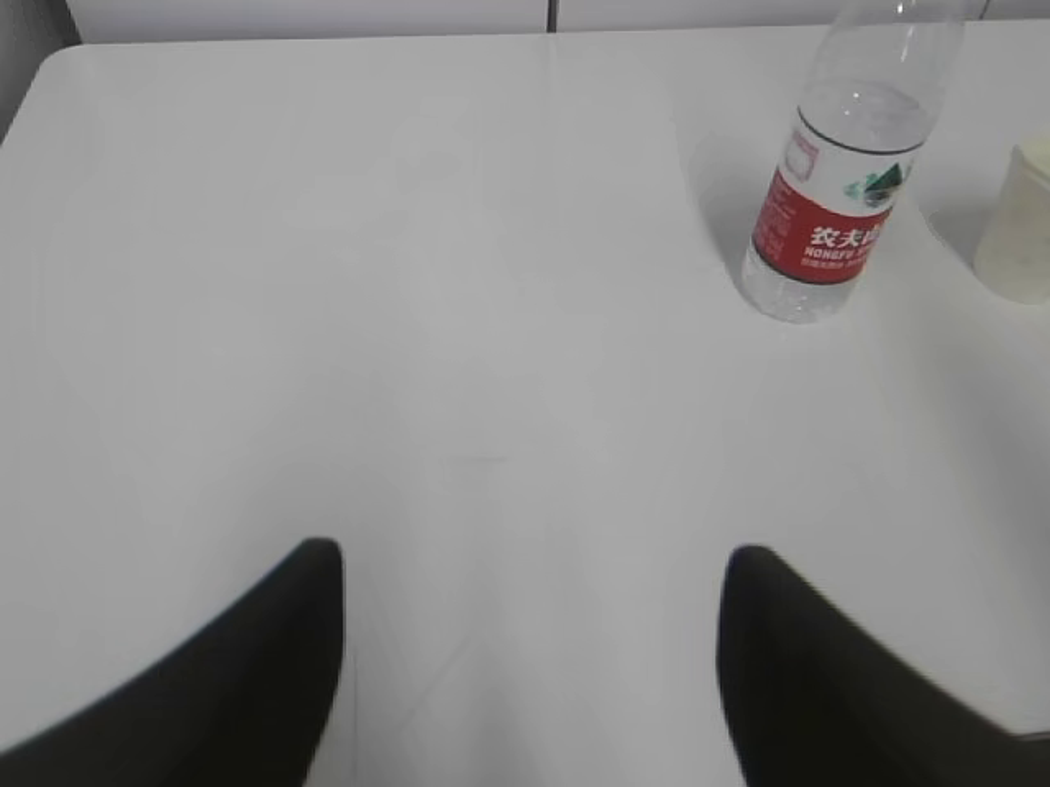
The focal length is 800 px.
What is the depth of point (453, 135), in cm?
59.1
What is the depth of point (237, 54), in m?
0.654
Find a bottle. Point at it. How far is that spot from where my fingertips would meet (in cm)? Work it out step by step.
Where the fingertips would meet: pixel (545, 588), depth ~ 12.0 cm
Bottle: pixel (837, 182), depth ~ 40.2 cm
Forward = object depth - fingertip depth = 40.2 - 12.0 = 28.2 cm
Right of the fingertips ~ 15.0 cm
Down from the fingertips ~ -12.6 cm
Total distance = sqrt(forward**2 + right**2 + down**2) = sqrt(28.2**2 + 15.0**2 + (-12.6)**2) = 34.3 cm
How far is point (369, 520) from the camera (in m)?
0.384
